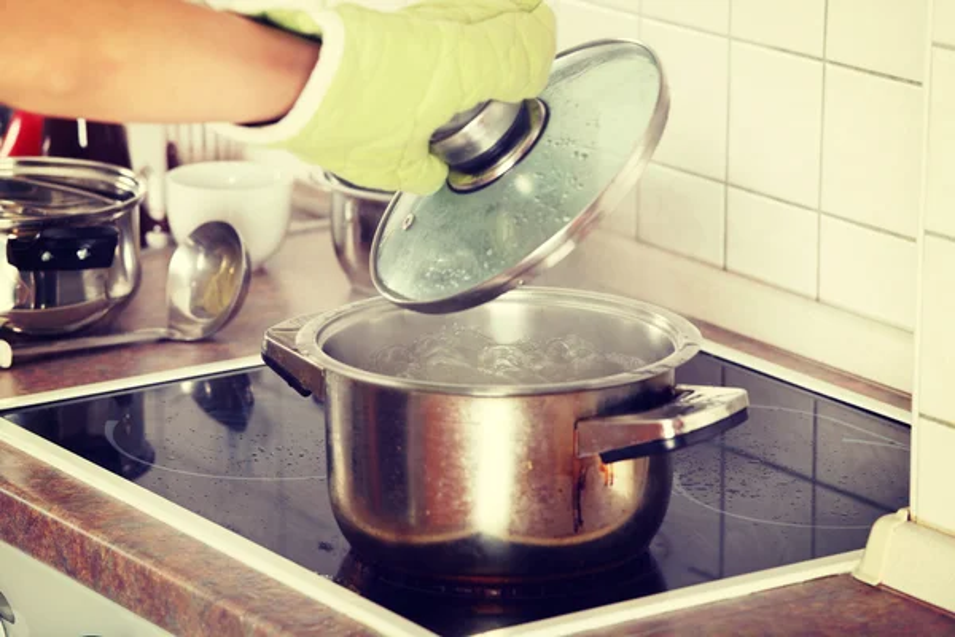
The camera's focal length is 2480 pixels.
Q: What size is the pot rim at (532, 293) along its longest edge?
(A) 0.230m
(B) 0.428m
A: A
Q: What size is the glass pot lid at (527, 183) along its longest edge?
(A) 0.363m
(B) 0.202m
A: B
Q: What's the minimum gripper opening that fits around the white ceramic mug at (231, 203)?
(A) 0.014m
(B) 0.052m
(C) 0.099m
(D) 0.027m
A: C
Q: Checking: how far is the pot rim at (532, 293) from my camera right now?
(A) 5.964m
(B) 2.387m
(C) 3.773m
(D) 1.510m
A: D
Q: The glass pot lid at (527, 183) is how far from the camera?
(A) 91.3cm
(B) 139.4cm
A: B
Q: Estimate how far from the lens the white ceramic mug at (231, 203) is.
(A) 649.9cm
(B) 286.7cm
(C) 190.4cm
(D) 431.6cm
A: C
